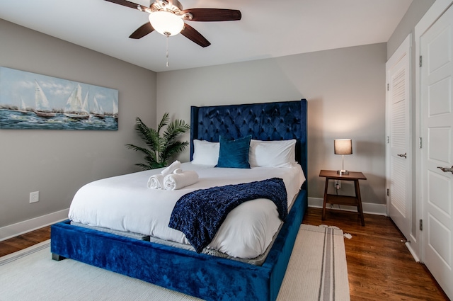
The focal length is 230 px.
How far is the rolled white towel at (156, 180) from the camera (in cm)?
191.1
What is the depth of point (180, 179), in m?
1.895
